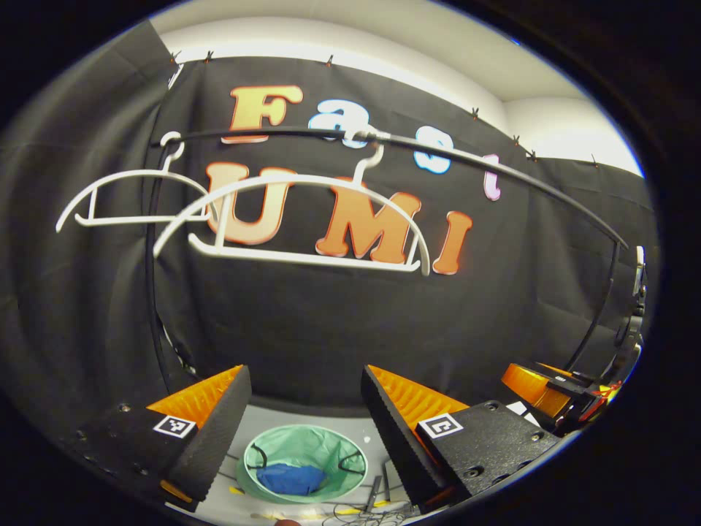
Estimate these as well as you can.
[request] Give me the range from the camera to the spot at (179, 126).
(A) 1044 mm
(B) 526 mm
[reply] B
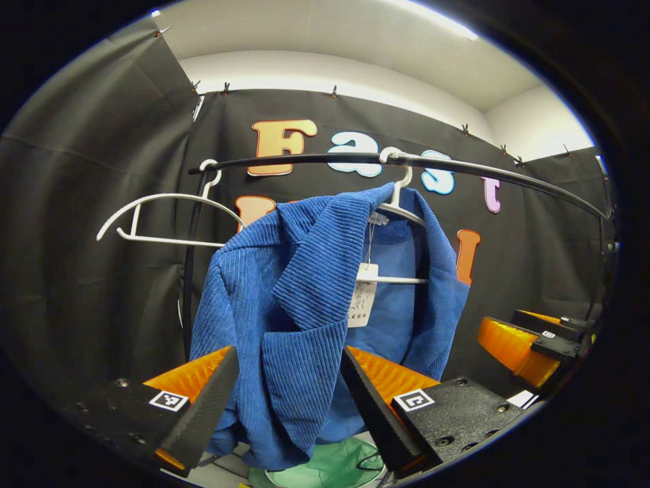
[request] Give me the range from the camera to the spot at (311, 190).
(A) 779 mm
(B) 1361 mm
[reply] A
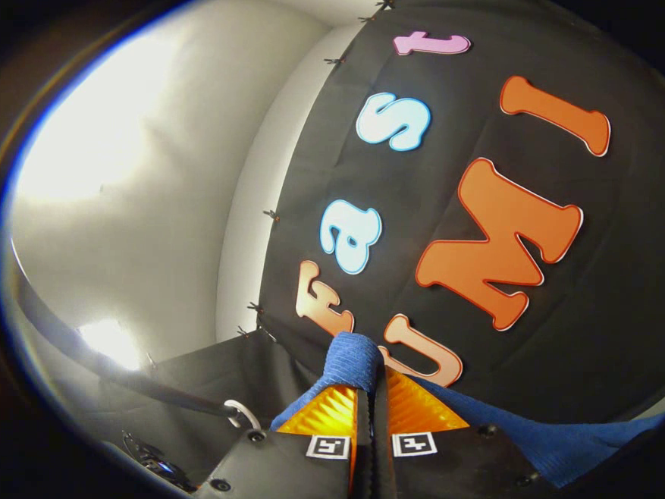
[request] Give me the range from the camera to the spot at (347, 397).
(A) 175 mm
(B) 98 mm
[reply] B
